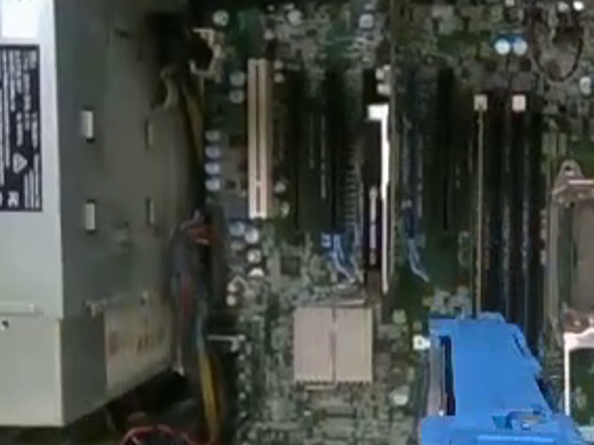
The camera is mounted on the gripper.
### Estimate the distance from the camera to the spot at 185,154.
A. 97.2 centimeters
B. 47.7 centimeters
B.

### Give me the range from the camera to the motherboard at 464,236.
A. 45.4 centimeters
B. 77.6 centimeters
A.

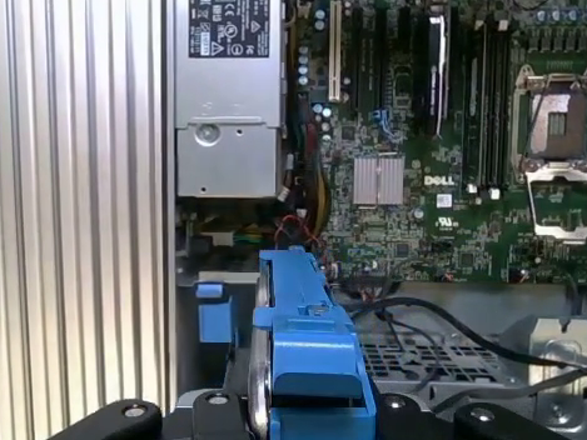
### Estimate the distance from the camera to the spot at 469,349.
A. 46.7 centimeters
B. 73.0 centimeters
C. 114.2 centimeters
D. 29.9 centimeters
A.

### Give me the range from the camera to the spot at 184,293.
A. 56.9 centimeters
B. 33.3 centimeters
B.

